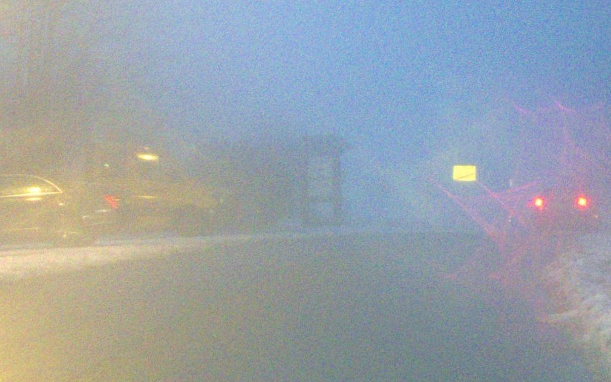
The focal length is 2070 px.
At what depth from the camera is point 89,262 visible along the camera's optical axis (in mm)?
29902

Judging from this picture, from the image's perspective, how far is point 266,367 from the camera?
14.8 m

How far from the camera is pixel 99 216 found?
3852 centimetres

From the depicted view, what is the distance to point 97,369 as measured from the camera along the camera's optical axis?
48.5 feet

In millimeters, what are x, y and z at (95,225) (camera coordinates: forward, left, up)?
(38664, 3912, -630)

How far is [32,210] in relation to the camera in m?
38.7

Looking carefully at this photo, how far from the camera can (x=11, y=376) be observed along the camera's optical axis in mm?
13877

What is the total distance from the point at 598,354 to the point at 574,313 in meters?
3.36

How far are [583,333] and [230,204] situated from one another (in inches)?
1217

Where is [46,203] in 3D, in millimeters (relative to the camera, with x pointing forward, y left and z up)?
(38649, 4838, -240)

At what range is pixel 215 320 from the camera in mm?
19537

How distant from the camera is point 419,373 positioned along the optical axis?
1472 centimetres

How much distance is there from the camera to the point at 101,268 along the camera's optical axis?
96.0ft

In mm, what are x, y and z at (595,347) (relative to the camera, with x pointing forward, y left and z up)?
(16753, -2336, -1256)

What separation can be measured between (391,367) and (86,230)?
951 inches
